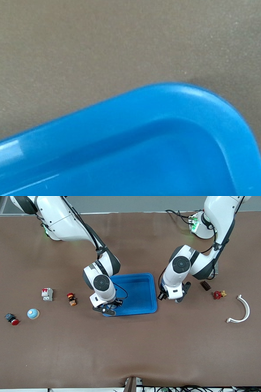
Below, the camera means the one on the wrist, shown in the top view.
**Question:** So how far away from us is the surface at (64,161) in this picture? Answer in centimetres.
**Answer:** 15.1

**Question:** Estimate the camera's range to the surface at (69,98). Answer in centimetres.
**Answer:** 16.7

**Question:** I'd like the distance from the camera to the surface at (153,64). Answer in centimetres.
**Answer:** 16.4

